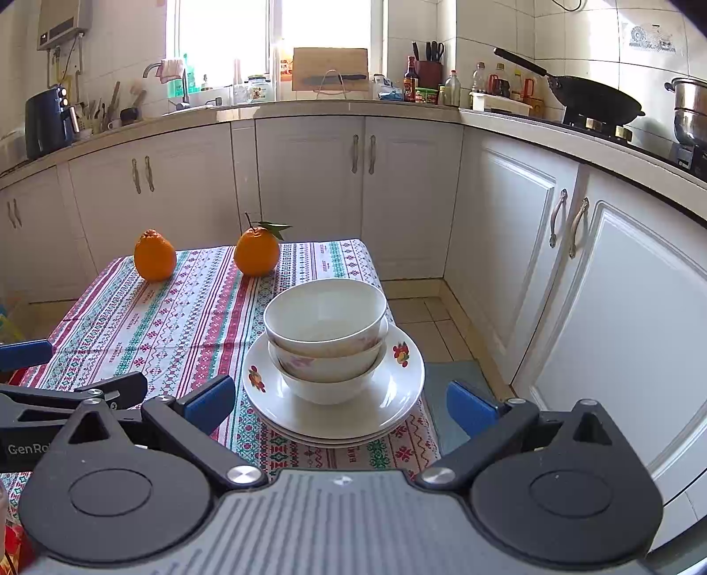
[request] Depth estimate for the worktop seen at [186, 319], please.
[reply] 0.437 meters
[request] What's the distance between the spot at [142, 378] and the spot at [378, 400]?
[reply] 0.214 meters
[request] Do you think the spot at [518, 113] or the spot at [276, 232] is closer to the camera?
[reply] the spot at [276, 232]
[request] Which of the spot at [378, 400] or the spot at [361, 278] is the shorter distance from the camera?
[reply] the spot at [378, 400]
[request] Give me the range from the camera to the spot at [142, 378].
[reply] 0.154 meters
